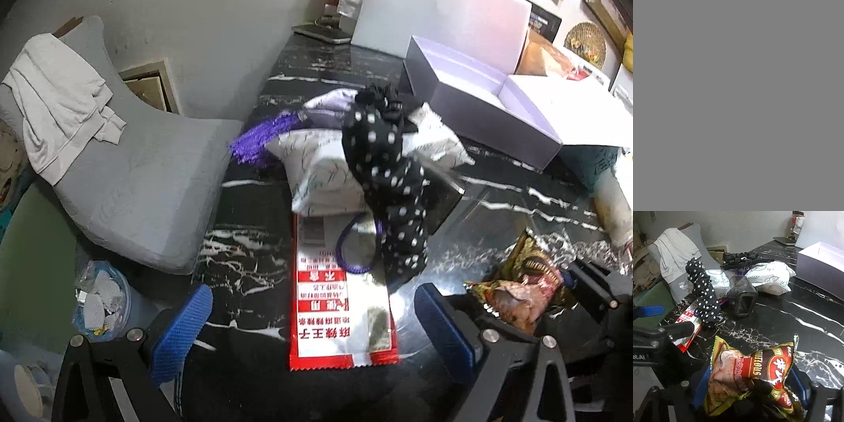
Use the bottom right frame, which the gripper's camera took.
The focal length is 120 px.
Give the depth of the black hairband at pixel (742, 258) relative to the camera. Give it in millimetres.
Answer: Close to 178 millimetres.
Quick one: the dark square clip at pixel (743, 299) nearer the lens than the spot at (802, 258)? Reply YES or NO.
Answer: YES
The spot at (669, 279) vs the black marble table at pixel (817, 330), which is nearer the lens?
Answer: The black marble table at pixel (817, 330) is nearer.
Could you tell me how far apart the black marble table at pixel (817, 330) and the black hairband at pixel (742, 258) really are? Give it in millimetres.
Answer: The distance is about 158 millimetres.
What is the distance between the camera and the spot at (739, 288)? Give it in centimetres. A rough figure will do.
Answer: Depth: 14 centimetres.
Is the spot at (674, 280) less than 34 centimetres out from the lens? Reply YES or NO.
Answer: NO
